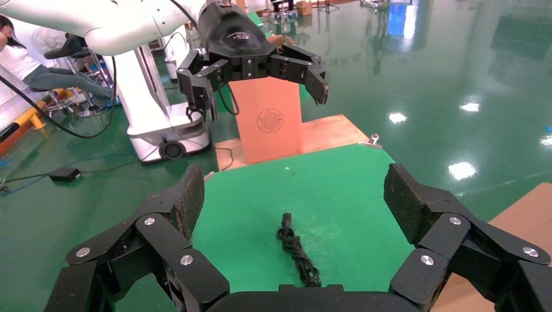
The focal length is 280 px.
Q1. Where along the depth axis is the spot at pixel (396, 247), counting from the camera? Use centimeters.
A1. 59.3

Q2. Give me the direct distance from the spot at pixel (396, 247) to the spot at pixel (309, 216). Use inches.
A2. 7.9

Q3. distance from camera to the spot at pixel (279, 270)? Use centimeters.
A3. 56.9

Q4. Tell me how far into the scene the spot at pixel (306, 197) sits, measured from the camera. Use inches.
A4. 29.0

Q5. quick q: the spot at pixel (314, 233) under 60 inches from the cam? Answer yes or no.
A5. yes

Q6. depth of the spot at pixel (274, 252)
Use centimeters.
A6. 60.5

